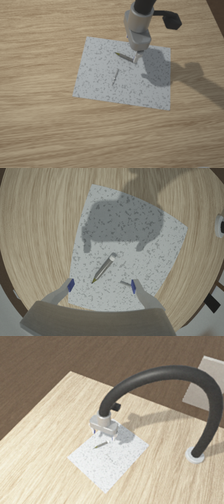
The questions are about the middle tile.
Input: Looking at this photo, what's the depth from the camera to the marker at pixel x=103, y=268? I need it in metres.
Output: I'd say 0.194 metres.
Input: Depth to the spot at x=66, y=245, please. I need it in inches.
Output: Depth: 7.5 inches.
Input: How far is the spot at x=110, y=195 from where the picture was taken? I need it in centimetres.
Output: That's 15.8 centimetres.
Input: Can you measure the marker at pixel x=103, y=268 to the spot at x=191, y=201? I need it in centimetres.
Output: Looks like 29.6 centimetres.
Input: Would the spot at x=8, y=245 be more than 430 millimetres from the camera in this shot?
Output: No.
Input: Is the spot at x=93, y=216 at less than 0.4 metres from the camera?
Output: Yes.
